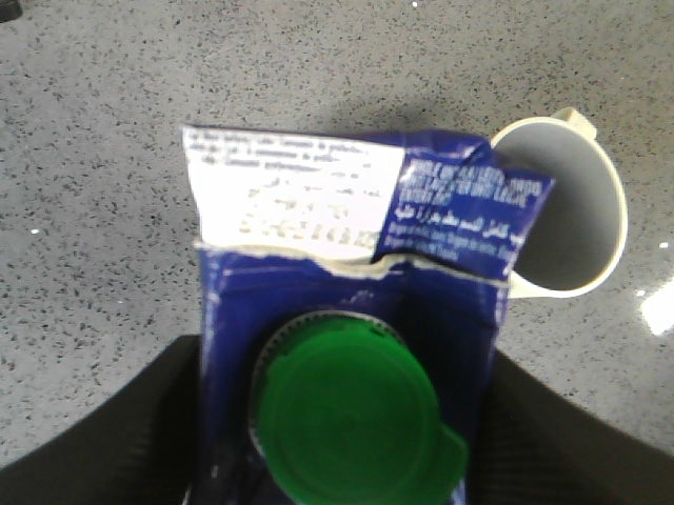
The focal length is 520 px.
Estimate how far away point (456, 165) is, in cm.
8.7
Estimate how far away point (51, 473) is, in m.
0.066
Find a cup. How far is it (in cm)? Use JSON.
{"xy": [574, 246], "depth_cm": 25.8}
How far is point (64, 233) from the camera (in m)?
0.269
